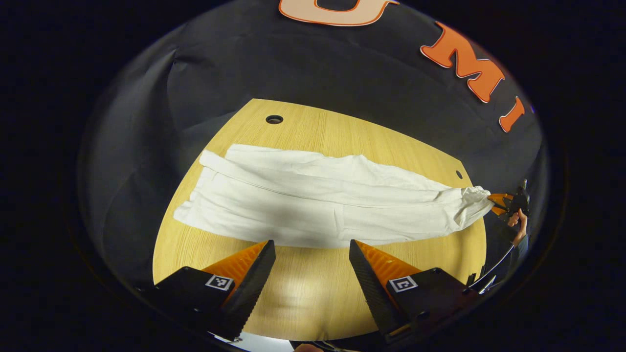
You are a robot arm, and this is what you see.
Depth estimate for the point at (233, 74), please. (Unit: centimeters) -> 38.6cm
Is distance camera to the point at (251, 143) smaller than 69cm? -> yep
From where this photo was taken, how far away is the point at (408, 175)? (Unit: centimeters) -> 30.2cm
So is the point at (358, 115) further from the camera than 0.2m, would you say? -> yep
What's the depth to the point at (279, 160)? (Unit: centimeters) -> 27.3cm
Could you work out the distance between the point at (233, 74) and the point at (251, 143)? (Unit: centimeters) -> 39.0cm
